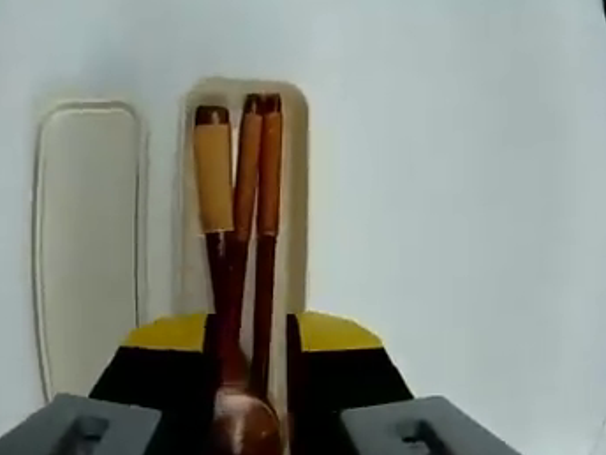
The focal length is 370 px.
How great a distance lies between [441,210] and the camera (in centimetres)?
18.9

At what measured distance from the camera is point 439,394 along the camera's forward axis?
0.192 metres

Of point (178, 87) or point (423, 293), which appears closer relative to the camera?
point (178, 87)

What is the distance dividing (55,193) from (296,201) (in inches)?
4.30

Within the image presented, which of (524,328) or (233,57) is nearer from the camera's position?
(233,57)

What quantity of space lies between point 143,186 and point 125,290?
48 millimetres

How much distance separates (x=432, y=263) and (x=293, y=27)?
0.141 meters

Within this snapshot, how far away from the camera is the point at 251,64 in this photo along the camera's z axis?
0.534 feet

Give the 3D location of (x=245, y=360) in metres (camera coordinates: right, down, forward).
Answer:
(-0.023, 0.061, 0.159)

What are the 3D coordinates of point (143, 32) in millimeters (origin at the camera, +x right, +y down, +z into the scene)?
(-76, -92, 149)

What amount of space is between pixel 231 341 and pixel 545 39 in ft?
0.962

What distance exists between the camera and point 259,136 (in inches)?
6.13

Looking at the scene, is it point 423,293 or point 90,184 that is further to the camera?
point 423,293

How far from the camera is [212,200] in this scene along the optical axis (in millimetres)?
152

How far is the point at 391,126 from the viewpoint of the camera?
7.11 inches

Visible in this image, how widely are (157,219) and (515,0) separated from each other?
284 millimetres

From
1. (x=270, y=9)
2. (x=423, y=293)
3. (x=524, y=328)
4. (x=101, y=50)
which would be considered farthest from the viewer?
(x=524, y=328)

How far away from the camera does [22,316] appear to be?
138mm

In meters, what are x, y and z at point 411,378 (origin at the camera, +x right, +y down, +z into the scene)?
(0.060, 0.084, 0.187)

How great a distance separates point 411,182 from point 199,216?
10.4cm

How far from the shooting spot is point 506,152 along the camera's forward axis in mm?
201

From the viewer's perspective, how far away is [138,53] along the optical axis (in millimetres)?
149

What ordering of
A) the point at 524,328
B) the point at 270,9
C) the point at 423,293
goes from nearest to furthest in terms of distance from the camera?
the point at 270,9, the point at 423,293, the point at 524,328
